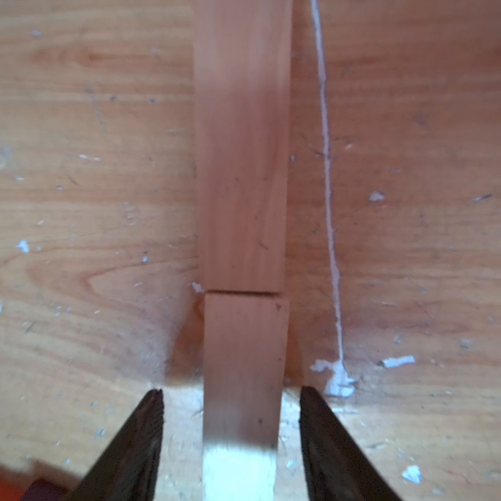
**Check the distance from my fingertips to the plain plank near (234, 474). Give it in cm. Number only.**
1.8

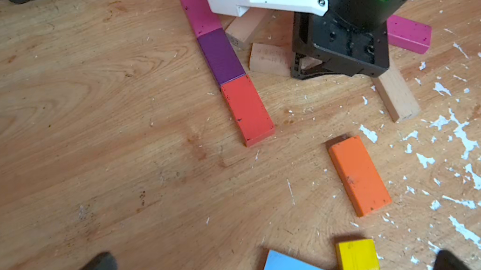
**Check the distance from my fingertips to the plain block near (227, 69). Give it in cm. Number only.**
22.8

